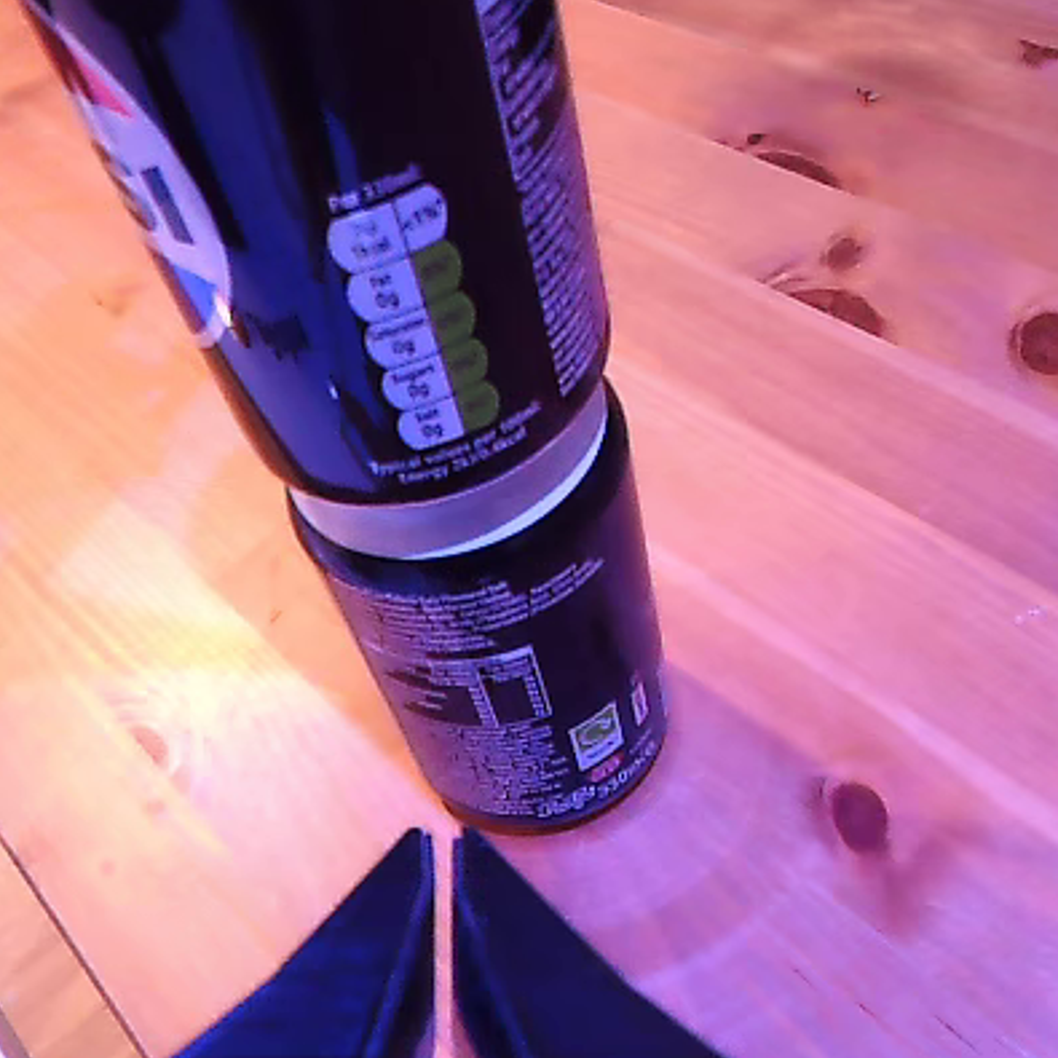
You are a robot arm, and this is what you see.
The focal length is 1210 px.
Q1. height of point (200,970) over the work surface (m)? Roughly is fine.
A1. 0.00

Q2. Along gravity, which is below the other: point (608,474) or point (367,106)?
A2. point (608,474)

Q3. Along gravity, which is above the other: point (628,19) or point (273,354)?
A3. point (273,354)

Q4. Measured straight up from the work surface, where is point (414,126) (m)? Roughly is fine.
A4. 0.18

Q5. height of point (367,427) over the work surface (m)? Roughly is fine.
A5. 0.14

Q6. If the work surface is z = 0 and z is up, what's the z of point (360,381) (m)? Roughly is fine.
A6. 0.15

